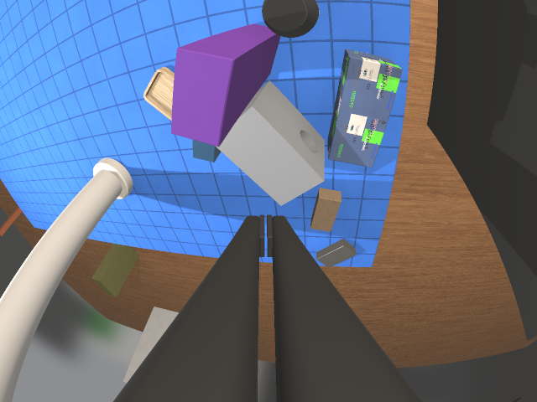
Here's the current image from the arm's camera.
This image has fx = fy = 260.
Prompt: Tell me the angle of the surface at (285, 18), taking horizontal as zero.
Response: Roughly 0 deg.

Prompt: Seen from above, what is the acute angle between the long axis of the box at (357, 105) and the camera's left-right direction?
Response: Roughly 86 deg.

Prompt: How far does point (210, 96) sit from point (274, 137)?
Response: Roughly 0.119 m.

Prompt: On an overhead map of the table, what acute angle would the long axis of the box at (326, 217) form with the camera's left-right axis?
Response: Roughly 86 deg.

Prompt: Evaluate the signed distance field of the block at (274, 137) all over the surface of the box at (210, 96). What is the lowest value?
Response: Roughly 0.009 m.

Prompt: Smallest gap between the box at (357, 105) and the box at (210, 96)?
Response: Roughly 0.073 m.

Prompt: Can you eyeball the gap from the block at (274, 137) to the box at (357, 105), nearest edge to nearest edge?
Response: Roughly 0.005 m.

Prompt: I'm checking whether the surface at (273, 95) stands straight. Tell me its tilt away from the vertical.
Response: Roughly 0 deg.

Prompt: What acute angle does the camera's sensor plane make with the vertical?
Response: Roughly 47 deg.

